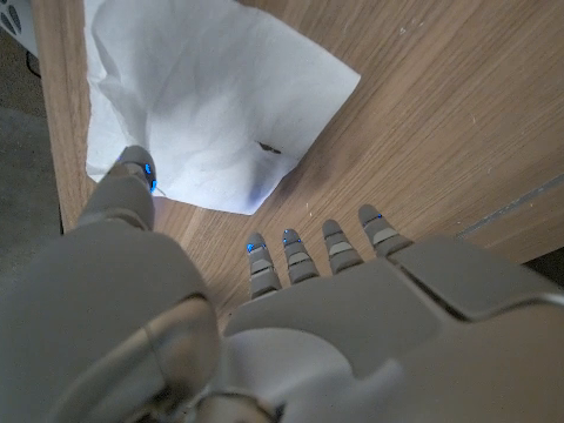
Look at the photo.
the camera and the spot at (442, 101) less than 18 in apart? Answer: yes
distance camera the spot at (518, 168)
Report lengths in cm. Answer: around 27.5 cm
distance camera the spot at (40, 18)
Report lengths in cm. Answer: around 12.2 cm
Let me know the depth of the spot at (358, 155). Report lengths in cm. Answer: around 22.6 cm
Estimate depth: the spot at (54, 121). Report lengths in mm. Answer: around 160 mm
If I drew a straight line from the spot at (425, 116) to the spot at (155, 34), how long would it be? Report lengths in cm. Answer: around 18.9 cm
